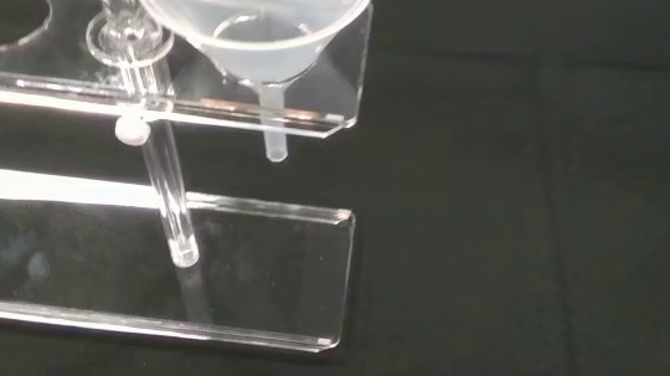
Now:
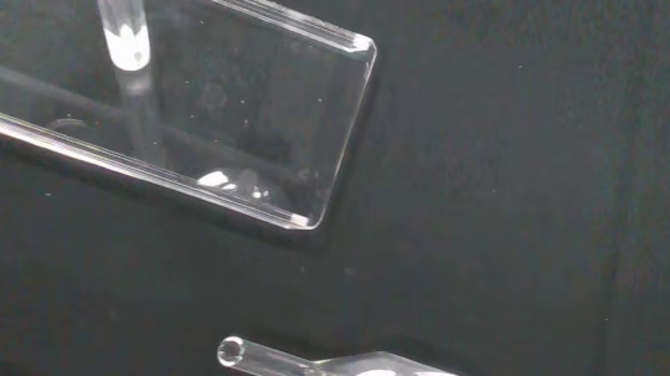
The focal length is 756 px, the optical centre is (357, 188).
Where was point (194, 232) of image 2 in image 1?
[250, 367]
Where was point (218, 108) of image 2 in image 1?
[252, 279]
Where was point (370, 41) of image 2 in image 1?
[349, 212]
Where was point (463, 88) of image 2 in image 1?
[423, 229]
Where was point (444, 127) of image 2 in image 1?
[416, 258]
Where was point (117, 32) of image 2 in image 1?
[176, 238]
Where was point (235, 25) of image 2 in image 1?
[253, 223]
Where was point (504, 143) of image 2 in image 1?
[462, 260]
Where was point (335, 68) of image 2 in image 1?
[328, 236]
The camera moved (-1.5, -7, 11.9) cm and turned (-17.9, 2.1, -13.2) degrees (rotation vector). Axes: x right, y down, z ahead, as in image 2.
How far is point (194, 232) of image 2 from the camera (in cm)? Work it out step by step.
Match in image 1: (250, 367)
Lens distortion: small
Without the rotation = (250, 367) rotated by (17.9, -2.1, 13.2) degrees = (213, 98)
Parallax in y = 98 - 232 = -134 px
Pixels from centre = 98 - 188 = -90 px
Depth = (focal length * move down - pixels from centre * move ahead) / parallax = (756 * (-7) - (-90) * 11.9) / (-134) = (-5292 - (-1071)) / (-134) = -4221 / (-134) = 31.5 cm
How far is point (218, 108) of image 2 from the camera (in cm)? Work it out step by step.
Match in image 1: (252, 279)
Lens distortion: small
Without the rotation = (252, 279) rotated by (17.9, -2.1, 13.2) degrees = (231, 12)
Parallax in y = 12 - 108 = -96 px
Pixels from centre = 12 - 188 = -176 px
Depth = (focal length * move down - pixels from centre * move ahead) / parallax = (756 * (-7) - (-176) * 11.9) / (-96) = (-5292 - (-2094.4)) / (-96) = -3197.6 / (-96) = 33.3 cm
